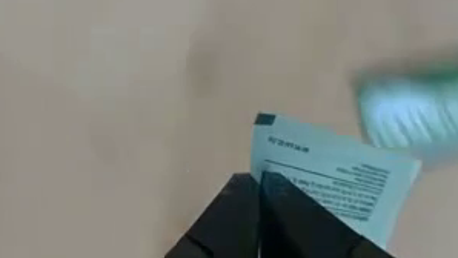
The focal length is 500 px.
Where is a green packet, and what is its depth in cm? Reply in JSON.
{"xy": [423, 114], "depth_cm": 21.0}
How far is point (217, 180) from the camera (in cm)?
20.9
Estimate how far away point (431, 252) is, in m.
0.214
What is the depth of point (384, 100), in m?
0.209
